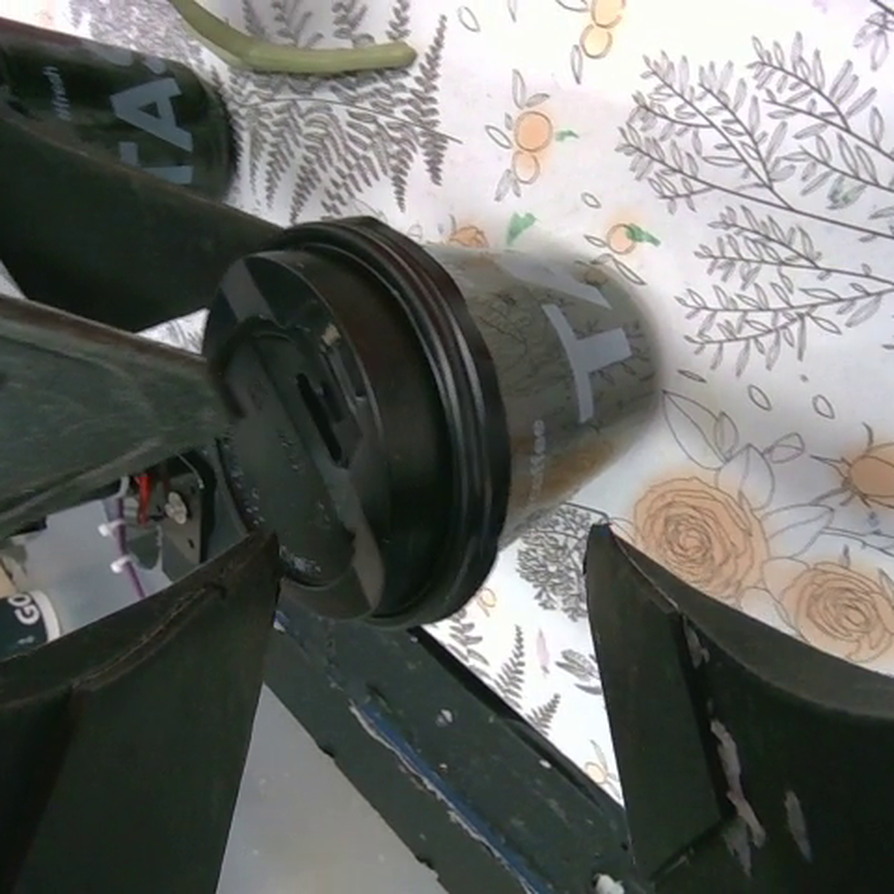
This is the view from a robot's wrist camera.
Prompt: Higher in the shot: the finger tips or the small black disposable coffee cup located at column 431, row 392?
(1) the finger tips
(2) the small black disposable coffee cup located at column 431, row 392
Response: (2)

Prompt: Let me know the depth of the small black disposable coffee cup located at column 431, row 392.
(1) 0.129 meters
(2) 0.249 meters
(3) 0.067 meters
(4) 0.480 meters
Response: (1)

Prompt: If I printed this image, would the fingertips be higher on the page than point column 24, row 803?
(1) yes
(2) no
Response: (1)

